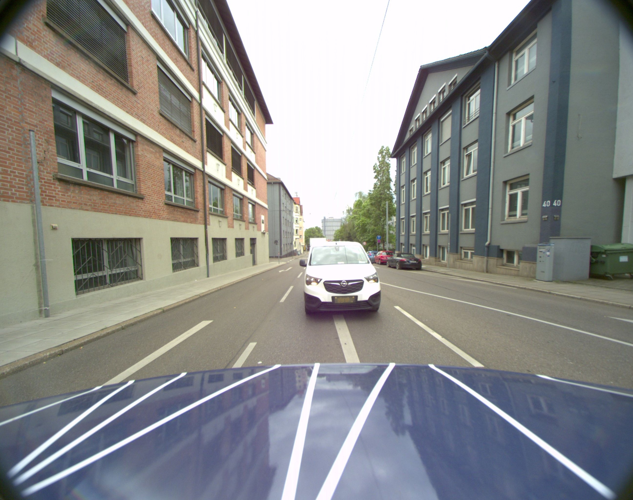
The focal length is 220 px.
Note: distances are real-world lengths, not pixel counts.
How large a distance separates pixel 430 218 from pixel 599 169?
38.1ft

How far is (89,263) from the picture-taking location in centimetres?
645

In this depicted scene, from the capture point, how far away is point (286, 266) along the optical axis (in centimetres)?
2457

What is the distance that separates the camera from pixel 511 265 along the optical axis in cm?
1252

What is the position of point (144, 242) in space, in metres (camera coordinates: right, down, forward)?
(-6.45, -0.36, 8.30)

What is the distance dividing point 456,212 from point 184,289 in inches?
714

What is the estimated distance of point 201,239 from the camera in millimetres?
12373

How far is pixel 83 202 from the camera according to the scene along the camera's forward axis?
20.2ft

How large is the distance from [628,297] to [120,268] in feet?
55.0

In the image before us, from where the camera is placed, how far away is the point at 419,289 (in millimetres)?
9086

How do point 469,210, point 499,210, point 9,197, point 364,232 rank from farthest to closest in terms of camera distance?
point 364,232, point 469,210, point 499,210, point 9,197

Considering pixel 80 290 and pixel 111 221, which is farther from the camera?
pixel 111 221

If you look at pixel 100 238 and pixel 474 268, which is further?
pixel 474 268

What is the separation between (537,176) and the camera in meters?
10.6

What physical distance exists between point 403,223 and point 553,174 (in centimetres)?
1847

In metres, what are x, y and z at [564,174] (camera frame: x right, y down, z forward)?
(10.80, -3.38, 9.72)

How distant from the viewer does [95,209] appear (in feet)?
21.4

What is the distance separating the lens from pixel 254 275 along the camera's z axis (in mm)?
15295

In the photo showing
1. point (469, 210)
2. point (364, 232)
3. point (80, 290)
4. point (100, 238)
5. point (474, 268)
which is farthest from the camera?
point (364, 232)

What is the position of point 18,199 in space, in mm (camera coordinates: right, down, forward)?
(-6519, -1158, 4838)

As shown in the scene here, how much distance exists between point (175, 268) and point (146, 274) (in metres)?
1.82

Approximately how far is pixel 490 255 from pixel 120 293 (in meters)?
17.8

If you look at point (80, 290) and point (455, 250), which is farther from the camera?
point (455, 250)
